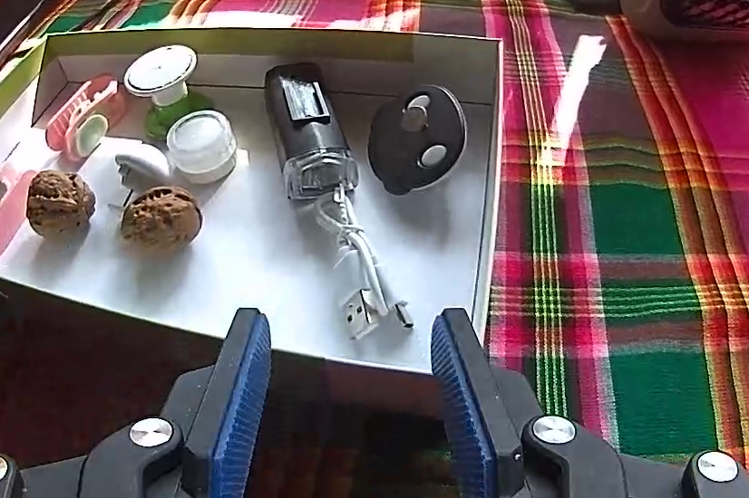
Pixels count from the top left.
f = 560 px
> To carry something from the walnut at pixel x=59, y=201 over to the white tealight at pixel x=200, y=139, which direction in the camera image does the arm travel, left or right?
(a) left (b) right
b
> Scanning sideways across the image, starting from which edge, left or right, would the white tealight turn up sooner?
(a) left (b) right
a
